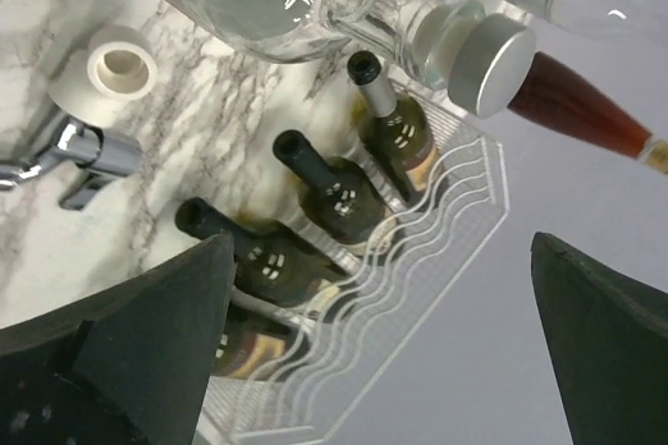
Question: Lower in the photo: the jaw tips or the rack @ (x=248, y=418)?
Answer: the rack @ (x=248, y=418)

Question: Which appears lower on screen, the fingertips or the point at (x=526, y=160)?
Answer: the fingertips

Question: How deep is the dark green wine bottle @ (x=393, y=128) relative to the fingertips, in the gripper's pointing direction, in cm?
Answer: 27.7cm

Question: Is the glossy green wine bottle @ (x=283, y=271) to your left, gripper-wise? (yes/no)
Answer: yes

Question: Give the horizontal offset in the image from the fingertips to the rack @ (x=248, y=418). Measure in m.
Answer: 0.147m left

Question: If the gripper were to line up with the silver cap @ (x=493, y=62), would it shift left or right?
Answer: right

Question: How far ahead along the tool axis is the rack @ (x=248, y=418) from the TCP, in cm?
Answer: 5.9cm

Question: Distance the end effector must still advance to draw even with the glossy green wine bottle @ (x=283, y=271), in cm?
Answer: 15.8cm

